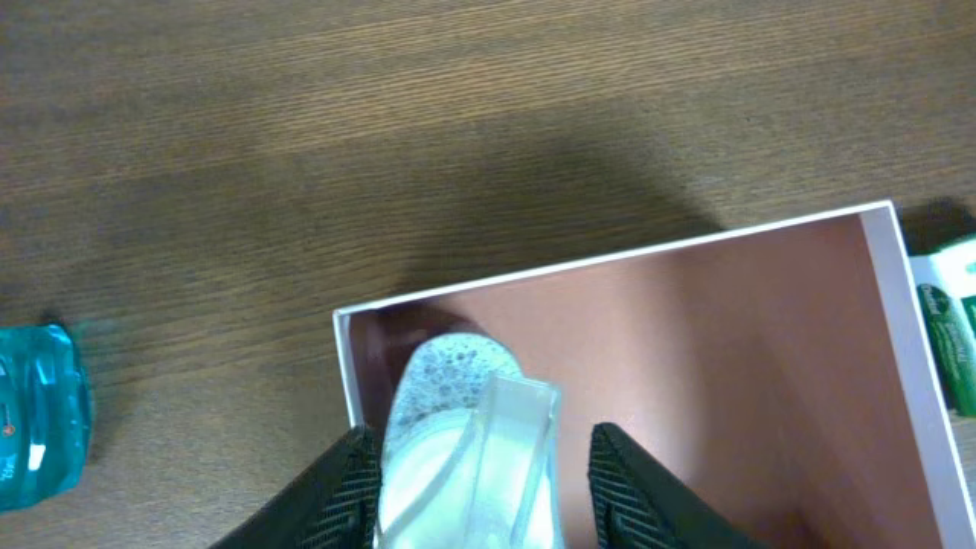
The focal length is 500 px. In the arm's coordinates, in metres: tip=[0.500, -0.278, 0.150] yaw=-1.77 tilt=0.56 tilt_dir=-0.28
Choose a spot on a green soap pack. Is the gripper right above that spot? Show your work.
Green soap pack: pixel (943, 272)
Spot straight below the gripper: (476, 407)
Error right in the image ≈ 0.229 m
Error up in the image ≈ 0.051 m
Image right, in the arm's axes = (cos(yaw), sin(yaw)) = (cos(-1.77), sin(-1.77)) = (-0.198, -0.980)
Image up, in the arm's axes = (-sin(yaw), cos(yaw)) = (0.980, -0.198)
Move = error right * image right + error up * image up = 0.229 * (-0.198, -0.980) + 0.051 * (0.980, -0.198) = (0.005, -0.235) m
New position = tip + move = (0.500, -0.278) + (0.005, -0.235) = (0.505, -0.513) m
Length of the move = sqrt(0.005^2 + (-0.235)^2) = 0.235 m
Lined up (within 0.02 m)? 0.235 >= 0.02, so no
